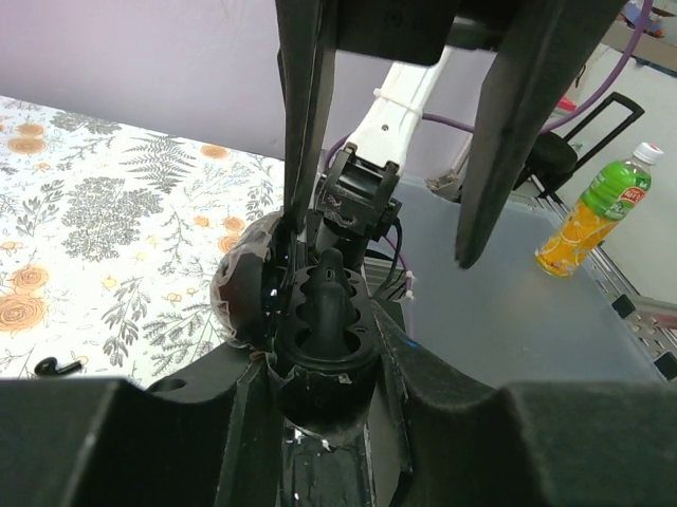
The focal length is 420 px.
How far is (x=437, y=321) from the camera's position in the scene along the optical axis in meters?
0.501

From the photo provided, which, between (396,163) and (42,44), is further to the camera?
(42,44)

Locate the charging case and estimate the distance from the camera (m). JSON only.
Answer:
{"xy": [249, 285], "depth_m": 0.090}

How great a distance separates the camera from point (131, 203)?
500 millimetres

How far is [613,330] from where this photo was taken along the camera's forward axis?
593mm

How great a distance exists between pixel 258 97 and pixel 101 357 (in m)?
0.464

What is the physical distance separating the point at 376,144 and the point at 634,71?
9.004ft

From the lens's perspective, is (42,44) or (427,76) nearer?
(427,76)

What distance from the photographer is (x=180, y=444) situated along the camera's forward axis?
0.106 ft

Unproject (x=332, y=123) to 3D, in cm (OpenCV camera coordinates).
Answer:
(0.4, -22.7, 70.1)

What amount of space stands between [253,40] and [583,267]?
0.646m

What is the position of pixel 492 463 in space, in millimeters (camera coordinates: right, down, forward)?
(12, 15, 30)

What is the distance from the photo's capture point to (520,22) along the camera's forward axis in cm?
11.4

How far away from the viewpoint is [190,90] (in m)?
0.638

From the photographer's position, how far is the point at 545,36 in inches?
3.91

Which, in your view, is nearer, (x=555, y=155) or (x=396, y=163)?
(x=396, y=163)

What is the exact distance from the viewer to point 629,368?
54.0cm

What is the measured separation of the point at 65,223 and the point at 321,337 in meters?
0.458
